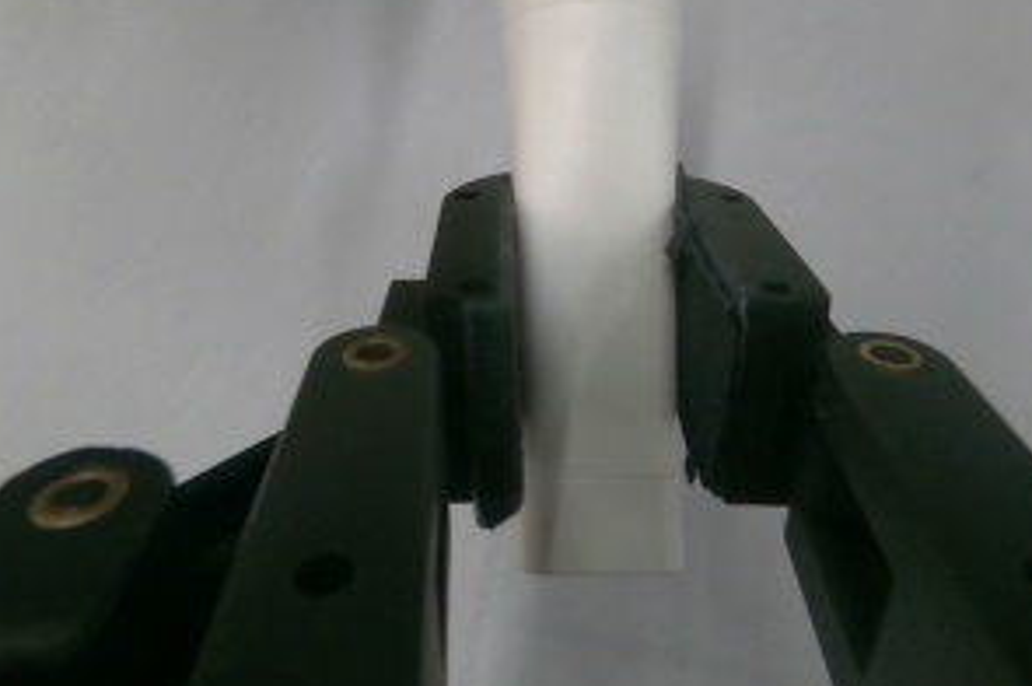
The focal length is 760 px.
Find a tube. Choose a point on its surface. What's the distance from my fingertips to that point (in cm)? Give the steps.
Where the fingertips would meet: at (572, 282), depth ≈ 10.8 cm
Tube: at (592, 246), depth ≈ 8.2 cm
Ahead = object depth - fingertip depth = 8.2 - 10.8 = -2.6 cm
Right of the fingertips ≈ 0.1 cm
Down from the fingertips ≈ -0.3 cm
Total distance = sqrt(ahead^2 + right^2 + down^2) = sqrt((-2.6)^2 + 0.1^2 + (-0.3)^2) = 2.6 cm
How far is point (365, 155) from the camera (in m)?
0.149
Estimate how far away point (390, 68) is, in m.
0.151
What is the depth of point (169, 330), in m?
0.145
